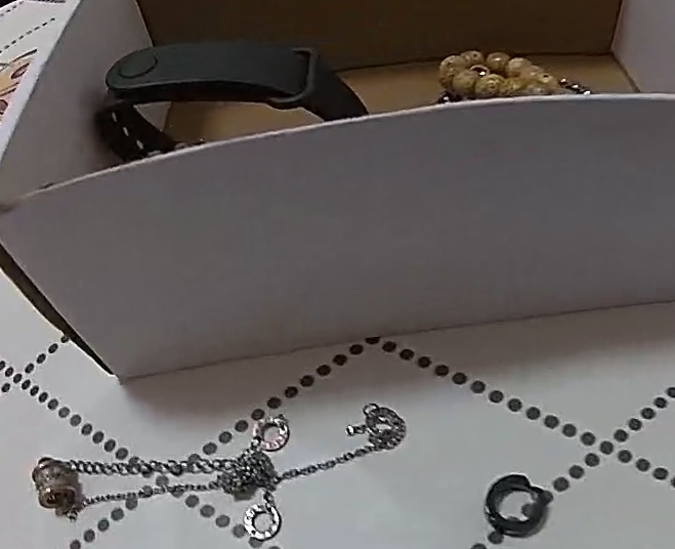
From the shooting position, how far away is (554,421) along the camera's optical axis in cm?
13.7

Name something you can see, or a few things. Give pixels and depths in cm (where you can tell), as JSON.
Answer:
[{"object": "beaded bracelet", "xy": [496, 74]}, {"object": "white cardboard box", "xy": [413, 226], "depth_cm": 12.3}, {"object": "silver necklace", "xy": [210, 479]}, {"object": "black wristband", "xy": [218, 80], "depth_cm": 14.6}]

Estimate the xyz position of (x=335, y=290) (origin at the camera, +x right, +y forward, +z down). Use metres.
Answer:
(0.000, 0.139, 0.003)

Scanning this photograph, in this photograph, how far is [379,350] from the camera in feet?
0.510

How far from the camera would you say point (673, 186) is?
11.6 cm

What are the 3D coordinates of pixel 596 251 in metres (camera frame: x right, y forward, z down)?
(0.057, 0.133, -0.007)

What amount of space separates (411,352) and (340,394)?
0.020 m

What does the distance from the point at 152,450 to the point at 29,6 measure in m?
0.323

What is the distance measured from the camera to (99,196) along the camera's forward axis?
0.351ft

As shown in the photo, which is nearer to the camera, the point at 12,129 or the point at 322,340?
the point at 12,129

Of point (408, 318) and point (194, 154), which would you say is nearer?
point (194, 154)

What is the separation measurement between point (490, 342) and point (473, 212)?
44 mm

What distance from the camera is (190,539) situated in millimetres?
134

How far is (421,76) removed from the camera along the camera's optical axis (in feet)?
0.712

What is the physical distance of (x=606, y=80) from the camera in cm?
20.7

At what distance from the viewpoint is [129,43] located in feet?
0.607
